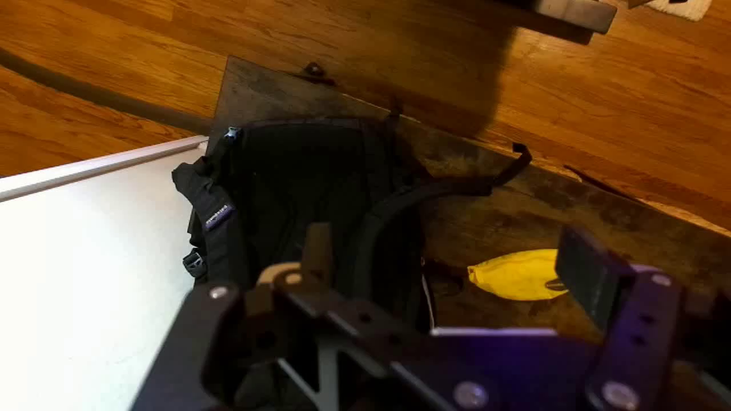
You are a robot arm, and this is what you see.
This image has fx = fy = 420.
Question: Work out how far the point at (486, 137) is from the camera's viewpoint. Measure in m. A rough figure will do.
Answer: 1.46 meters

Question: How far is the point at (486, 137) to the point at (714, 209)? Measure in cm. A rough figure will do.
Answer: 82 centimeters

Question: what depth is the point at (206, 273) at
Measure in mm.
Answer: 582 millimeters

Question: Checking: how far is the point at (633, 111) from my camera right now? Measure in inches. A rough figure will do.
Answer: 54 inches

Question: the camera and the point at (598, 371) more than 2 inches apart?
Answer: yes

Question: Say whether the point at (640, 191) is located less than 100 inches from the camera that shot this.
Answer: yes

